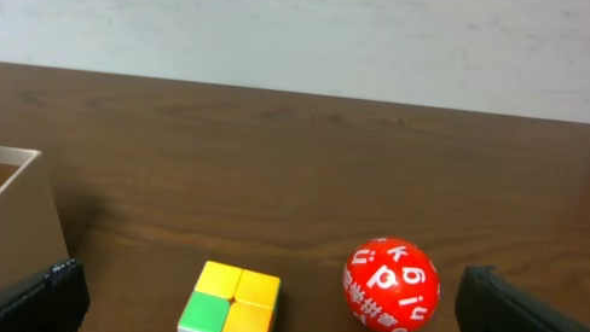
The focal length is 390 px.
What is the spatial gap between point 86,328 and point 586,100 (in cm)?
73.3

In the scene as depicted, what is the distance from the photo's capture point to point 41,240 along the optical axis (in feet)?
0.762

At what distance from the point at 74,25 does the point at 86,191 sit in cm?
32.5

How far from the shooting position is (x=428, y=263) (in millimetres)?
262

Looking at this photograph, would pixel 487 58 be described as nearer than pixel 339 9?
No

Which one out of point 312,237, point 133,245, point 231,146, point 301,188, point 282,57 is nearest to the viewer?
point 133,245

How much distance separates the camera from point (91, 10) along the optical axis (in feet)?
1.757

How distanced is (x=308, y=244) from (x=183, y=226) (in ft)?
0.364

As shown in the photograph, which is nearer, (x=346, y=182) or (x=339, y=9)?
(x=346, y=182)

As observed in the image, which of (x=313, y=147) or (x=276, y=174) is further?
(x=313, y=147)

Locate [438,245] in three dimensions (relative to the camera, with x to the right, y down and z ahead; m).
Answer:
(0.129, 0.072, 0.368)

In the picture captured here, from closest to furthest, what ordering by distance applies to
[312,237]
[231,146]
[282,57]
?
[312,237], [231,146], [282,57]

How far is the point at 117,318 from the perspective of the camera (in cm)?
26.1

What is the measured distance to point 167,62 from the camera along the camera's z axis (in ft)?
1.908

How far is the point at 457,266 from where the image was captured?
0.349m

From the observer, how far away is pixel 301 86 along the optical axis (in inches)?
24.02

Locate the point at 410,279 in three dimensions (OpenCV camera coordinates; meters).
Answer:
(0.071, 0.070, 0.250)

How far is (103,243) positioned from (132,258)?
3.1 centimetres

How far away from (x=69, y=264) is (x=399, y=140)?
48.2cm

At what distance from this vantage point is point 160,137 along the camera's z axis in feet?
1.490

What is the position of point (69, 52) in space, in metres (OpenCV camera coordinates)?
(-0.346, -0.174, 0.569)

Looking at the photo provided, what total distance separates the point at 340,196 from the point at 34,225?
27.4 cm

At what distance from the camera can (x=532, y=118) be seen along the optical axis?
64.3 cm
